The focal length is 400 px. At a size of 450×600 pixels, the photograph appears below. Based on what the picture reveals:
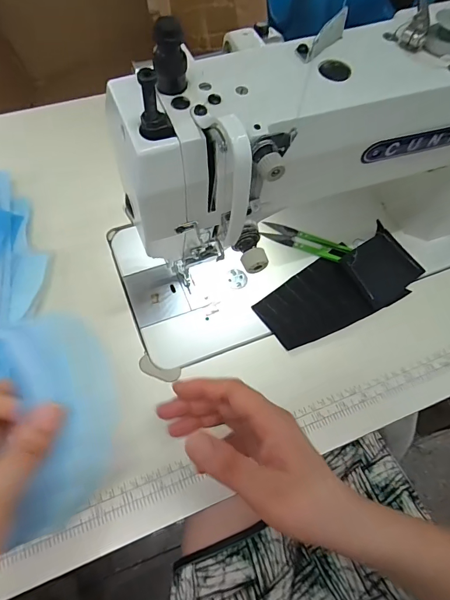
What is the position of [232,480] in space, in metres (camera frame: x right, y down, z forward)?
(0.005, 0.113, 0.248)

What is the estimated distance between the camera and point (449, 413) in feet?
2.73

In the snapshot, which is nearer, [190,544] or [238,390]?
[238,390]

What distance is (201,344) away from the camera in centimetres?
39.6

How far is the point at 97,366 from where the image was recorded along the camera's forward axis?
0.38 meters

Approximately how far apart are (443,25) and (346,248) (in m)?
0.22

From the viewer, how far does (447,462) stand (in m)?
1.01

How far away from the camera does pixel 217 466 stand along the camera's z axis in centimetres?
24.9

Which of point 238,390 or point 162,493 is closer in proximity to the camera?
point 238,390

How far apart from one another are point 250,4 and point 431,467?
1.10m

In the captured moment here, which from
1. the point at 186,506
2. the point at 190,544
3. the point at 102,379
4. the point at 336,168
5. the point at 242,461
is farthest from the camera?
the point at 190,544

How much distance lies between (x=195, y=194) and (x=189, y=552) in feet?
1.19

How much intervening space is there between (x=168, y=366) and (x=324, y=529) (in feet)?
0.65

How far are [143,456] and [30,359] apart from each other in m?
0.14

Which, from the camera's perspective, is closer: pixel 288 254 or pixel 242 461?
pixel 242 461

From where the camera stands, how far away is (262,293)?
42.4 cm

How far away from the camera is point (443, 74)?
25.8cm

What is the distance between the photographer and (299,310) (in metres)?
0.41

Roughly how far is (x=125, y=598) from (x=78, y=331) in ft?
2.53

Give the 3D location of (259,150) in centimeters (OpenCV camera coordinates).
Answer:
(2.0, -8.7, 23.0)

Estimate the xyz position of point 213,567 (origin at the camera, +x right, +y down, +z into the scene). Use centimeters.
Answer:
(-1.2, 26.0, 38.7)

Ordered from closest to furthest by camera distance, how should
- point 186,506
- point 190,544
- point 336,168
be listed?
point 336,168
point 186,506
point 190,544

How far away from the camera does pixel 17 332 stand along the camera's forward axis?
14.51 inches
